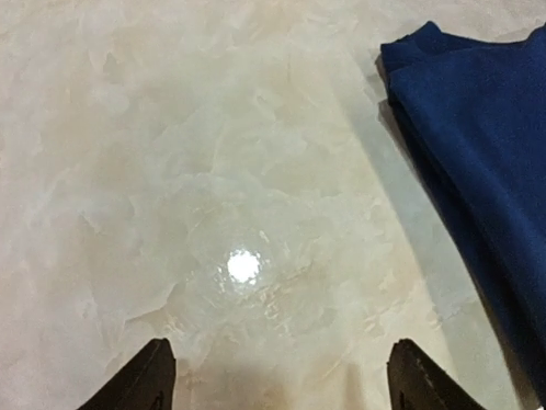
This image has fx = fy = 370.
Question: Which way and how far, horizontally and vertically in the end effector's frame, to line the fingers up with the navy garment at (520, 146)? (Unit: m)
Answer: right by 0.122 meters, up by 0.028 meters

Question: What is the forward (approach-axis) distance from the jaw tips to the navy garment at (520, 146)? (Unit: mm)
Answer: 93 millimeters

